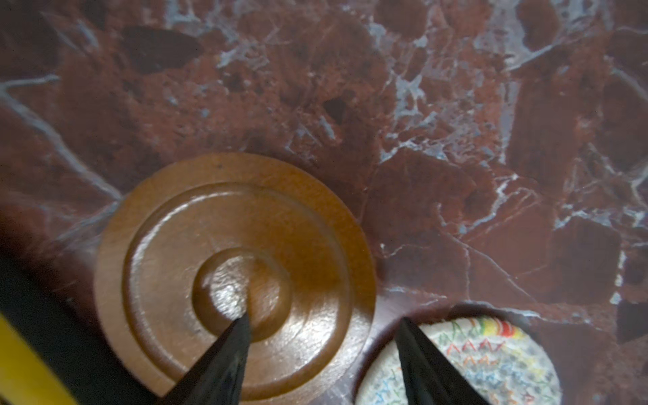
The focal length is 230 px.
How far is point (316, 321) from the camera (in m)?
0.10
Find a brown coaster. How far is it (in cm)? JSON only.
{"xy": [230, 235], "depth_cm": 8.8}
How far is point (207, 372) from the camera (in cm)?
6.6
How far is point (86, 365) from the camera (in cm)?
9.1
